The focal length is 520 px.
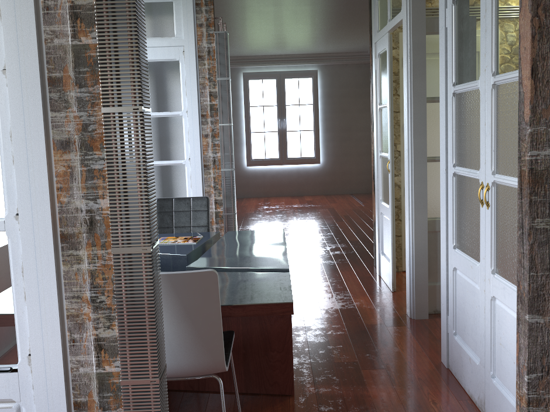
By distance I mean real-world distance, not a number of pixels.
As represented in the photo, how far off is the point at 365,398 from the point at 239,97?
29.3ft

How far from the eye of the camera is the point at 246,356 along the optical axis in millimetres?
2823

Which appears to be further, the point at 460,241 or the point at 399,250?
the point at 399,250

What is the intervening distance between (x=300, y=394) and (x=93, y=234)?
174 cm

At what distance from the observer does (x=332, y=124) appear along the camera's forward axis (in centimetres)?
1104

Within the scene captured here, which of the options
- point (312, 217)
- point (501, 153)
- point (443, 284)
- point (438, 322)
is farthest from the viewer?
point (312, 217)

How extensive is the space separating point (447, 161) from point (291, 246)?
12.0 feet

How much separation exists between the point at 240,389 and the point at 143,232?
1656 mm

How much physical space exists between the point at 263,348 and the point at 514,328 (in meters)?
1.26

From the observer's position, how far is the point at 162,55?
176 inches

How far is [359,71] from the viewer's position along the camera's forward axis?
1088 centimetres

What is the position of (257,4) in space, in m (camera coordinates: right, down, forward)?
(-0.22, -2.53, 6.40)

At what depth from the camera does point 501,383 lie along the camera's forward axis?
236 centimetres

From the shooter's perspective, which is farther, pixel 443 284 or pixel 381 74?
pixel 381 74

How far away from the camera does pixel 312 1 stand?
6313 millimetres

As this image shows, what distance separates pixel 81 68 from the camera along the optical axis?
1.44m

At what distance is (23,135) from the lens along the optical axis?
1.48 m

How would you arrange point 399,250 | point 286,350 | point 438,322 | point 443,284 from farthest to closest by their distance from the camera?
point 399,250
point 438,322
point 443,284
point 286,350

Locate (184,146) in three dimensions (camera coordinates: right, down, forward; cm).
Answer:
(-80, -53, 460)

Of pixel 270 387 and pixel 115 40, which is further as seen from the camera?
pixel 270 387

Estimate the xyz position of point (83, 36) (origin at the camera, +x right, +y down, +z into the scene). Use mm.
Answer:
(-534, -473, 1430)

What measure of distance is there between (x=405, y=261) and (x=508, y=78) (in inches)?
125

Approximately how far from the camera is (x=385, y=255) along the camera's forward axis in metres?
4.77
